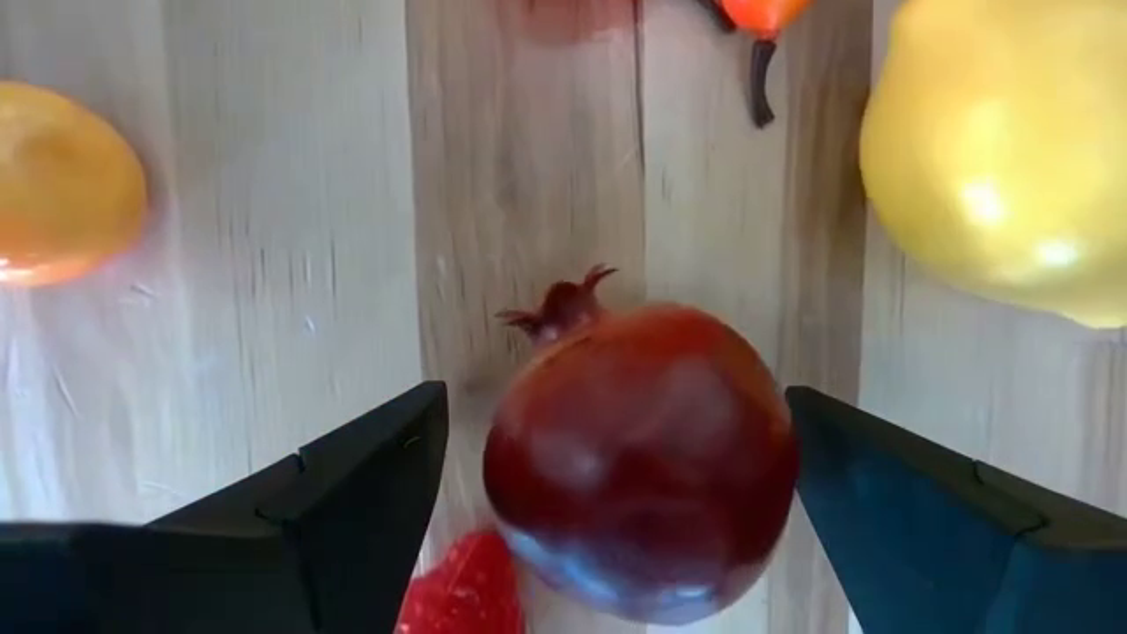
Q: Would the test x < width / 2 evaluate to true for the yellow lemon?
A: no
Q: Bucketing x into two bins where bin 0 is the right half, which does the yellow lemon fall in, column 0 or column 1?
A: column 0
